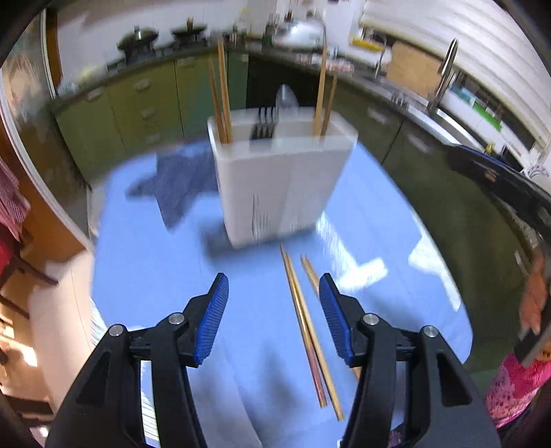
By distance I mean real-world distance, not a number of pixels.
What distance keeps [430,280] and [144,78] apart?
1618mm

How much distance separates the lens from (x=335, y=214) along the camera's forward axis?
33.9cm

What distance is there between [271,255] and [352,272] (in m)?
0.117

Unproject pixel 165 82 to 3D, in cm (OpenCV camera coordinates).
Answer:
(-71.2, -95.3, 102.6)

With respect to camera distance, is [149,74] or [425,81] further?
[149,74]

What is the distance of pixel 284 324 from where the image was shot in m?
0.233

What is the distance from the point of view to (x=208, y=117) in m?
1.490

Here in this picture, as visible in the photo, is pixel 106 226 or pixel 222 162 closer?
pixel 222 162

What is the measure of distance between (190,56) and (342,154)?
1445 millimetres

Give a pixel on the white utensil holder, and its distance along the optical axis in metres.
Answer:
(282, 179), 0.205 metres

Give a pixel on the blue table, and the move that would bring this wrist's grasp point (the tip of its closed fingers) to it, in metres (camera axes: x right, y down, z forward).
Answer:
[165, 275], offset (-0.142, 0.031, 0.119)

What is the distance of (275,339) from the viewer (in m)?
0.221

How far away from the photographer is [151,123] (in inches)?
47.18

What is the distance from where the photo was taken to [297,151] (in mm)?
179

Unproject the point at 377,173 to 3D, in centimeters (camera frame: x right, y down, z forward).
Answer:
(23.5, -11.8, 42.5)

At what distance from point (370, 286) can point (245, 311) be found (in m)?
0.175

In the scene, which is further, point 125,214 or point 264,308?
point 125,214

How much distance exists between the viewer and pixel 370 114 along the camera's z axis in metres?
0.661

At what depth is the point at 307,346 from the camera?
21.8 cm

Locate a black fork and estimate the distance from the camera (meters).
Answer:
(263, 125), 0.210 meters
